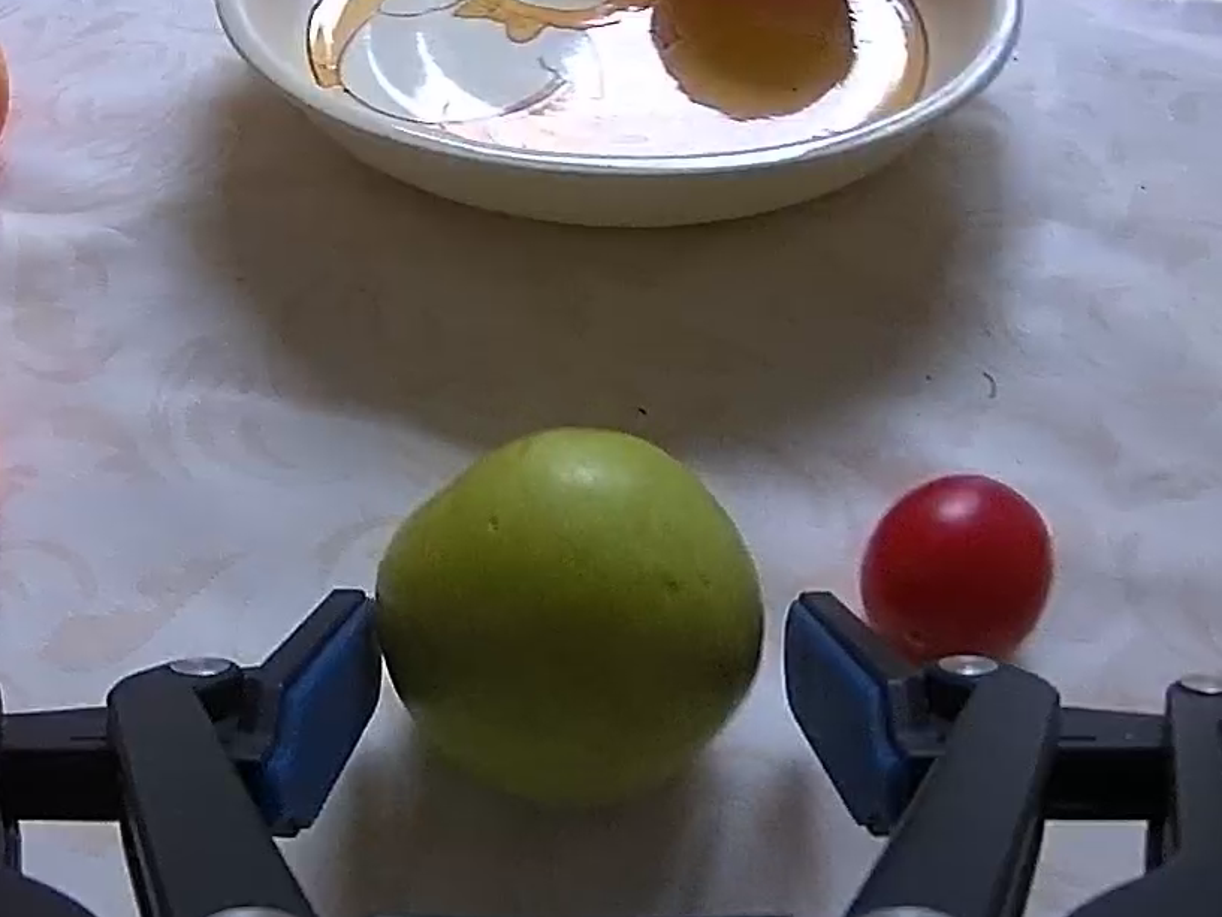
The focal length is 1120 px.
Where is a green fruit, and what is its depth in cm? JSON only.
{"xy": [572, 621], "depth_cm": 11.5}
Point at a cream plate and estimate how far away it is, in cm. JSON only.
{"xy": [513, 54], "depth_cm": 27.0}
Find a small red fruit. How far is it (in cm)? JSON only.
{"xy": [953, 575], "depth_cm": 15.9}
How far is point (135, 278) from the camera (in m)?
0.228
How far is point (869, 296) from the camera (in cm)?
22.4
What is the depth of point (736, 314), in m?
0.220
